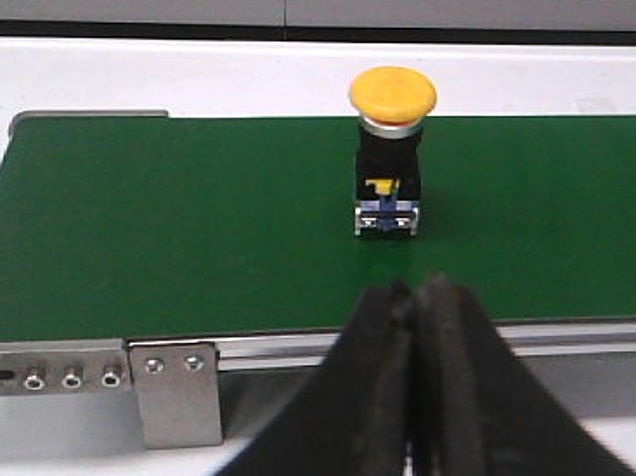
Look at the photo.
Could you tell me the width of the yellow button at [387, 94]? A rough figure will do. Roughly 4 cm
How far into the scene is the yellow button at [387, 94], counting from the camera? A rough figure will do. Roughly 36 cm
